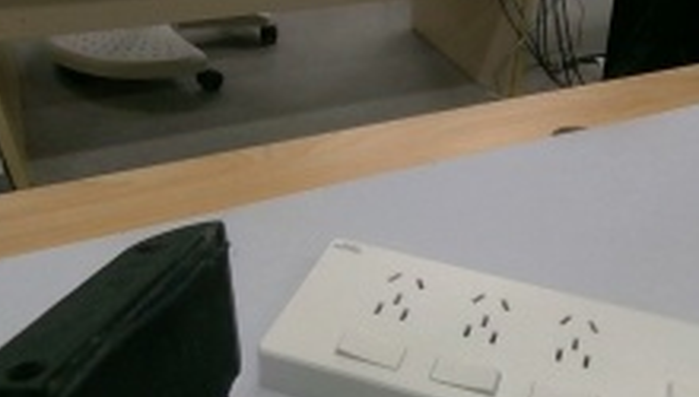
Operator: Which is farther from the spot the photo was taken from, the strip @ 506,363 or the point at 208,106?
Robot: That's the point at 208,106.
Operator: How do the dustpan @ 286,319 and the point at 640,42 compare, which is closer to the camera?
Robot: The camera can't see the dustpan from here.
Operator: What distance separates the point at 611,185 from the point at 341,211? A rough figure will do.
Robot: 187 mm
